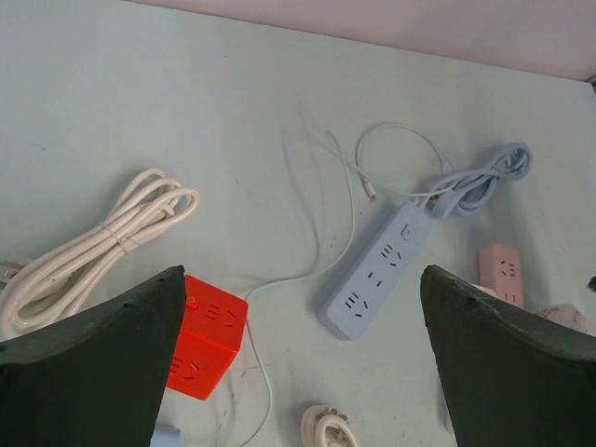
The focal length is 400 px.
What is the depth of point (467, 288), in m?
0.112
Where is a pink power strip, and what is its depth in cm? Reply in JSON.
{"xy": [499, 258], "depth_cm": 48.7}
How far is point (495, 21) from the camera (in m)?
0.564
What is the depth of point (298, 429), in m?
0.362
